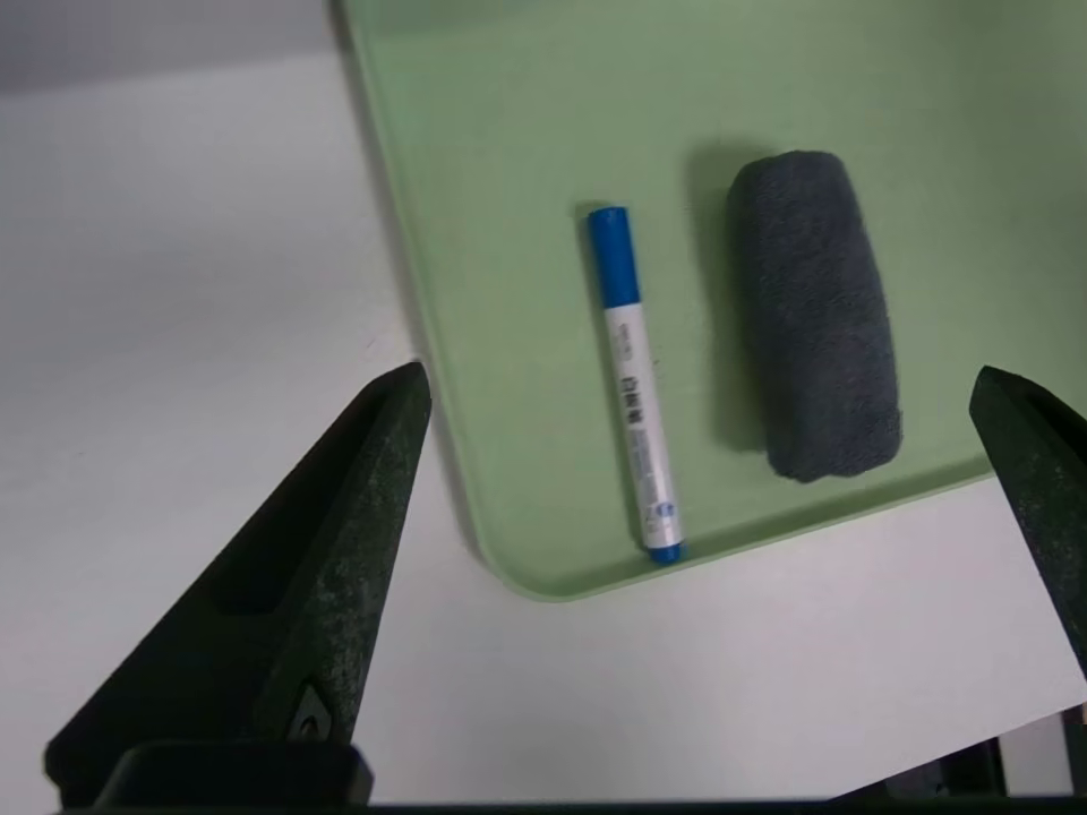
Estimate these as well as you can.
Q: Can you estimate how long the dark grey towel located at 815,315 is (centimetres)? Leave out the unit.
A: 12.2
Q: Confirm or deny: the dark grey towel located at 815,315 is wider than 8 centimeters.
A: No.
